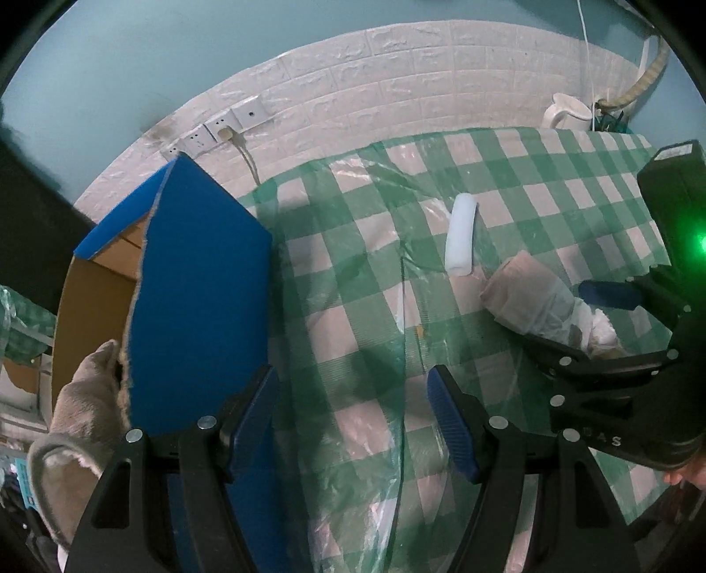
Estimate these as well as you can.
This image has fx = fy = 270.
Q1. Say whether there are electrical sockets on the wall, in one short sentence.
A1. Yes, there are sockets on the wall.

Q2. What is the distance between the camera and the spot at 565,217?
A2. approximately 7.4 inches

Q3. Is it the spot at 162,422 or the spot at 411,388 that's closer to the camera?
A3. the spot at 162,422

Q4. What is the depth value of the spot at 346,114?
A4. approximately 23.1 inches

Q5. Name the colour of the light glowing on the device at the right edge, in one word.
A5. Green

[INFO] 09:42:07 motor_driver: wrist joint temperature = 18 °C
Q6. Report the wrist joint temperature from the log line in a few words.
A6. 18 °C

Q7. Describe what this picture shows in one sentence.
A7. Black robotic grippers are over a table with a checked plastic cover, with an open cardboard box on the left and a white brick-patterned wall behind.

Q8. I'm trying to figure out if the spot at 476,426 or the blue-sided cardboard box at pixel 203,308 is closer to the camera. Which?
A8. the spot at 476,426

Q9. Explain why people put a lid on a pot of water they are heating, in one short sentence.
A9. A lid keeps the heat in so the water boils sooner.

